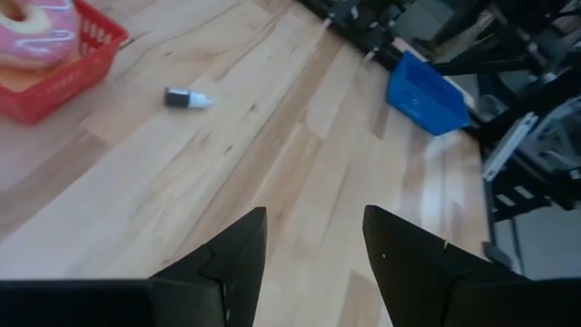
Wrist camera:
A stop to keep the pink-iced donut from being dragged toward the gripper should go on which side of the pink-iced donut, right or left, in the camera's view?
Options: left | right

right

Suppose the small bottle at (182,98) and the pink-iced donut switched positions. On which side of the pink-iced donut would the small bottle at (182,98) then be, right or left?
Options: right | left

left

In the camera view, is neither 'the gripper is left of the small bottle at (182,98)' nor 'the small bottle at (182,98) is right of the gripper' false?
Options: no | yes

no

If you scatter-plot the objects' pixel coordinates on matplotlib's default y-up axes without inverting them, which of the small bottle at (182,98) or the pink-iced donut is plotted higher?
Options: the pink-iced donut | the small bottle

the small bottle

